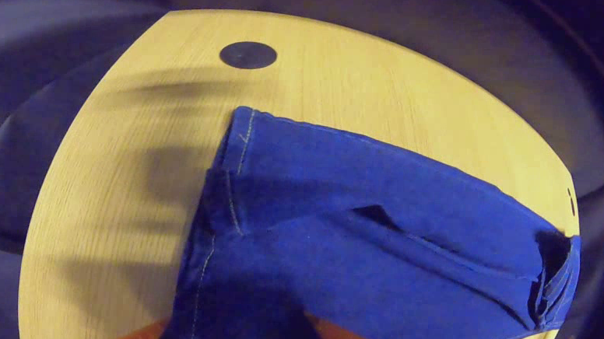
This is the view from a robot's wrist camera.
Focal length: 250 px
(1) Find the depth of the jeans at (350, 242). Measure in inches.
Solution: ~5.7 inches
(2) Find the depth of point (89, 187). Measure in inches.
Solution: ~4.8 inches
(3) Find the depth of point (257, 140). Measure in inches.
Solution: ~6.3 inches
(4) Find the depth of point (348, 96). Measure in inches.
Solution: ~8.1 inches
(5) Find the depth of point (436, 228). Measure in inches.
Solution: ~6.3 inches
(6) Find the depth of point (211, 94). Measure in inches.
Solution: ~7.0 inches
